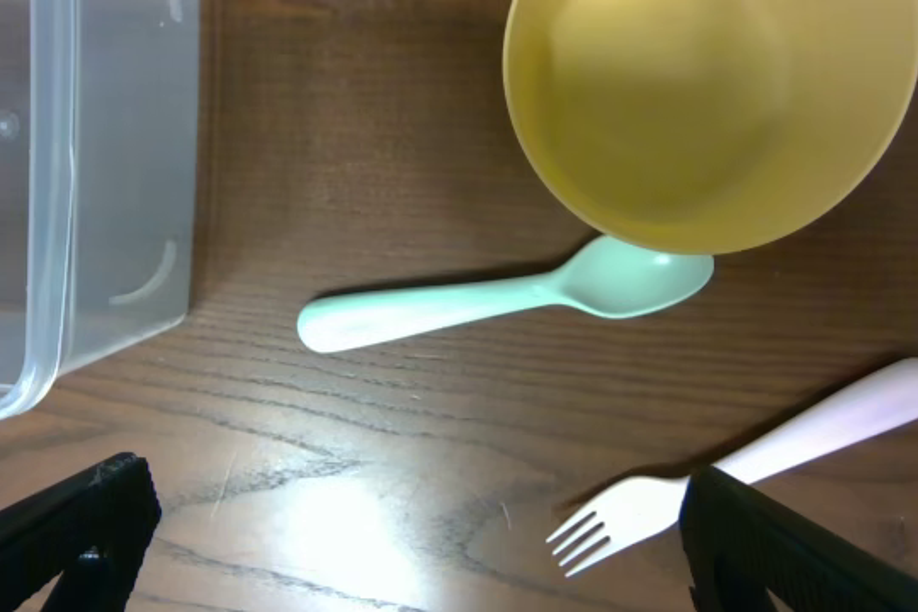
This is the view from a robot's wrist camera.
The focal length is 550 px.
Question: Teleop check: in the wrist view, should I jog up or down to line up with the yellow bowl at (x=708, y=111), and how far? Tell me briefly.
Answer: Approximately 0.052 metres up.

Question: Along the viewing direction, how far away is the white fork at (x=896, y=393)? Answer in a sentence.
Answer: It's about 0.205 metres away.

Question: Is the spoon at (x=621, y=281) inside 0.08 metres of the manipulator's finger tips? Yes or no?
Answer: No.

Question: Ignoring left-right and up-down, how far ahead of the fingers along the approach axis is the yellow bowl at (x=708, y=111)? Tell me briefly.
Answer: 0.146 metres.

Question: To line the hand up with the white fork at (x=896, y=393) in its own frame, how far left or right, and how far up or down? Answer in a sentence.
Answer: It's 0.182 metres right and 0.044 metres down.

